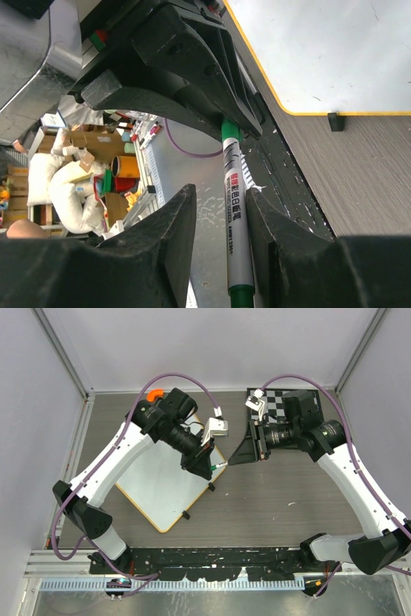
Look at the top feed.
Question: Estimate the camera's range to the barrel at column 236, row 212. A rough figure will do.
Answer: 0.13 metres

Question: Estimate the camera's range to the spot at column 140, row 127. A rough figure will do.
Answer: 1.06 metres

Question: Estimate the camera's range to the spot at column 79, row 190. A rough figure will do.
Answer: 3.08 metres

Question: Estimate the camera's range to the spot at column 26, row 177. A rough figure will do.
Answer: 3.54 metres

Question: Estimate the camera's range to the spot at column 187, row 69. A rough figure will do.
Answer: 0.13 metres

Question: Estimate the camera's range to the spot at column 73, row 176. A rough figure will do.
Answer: 3.08 metres

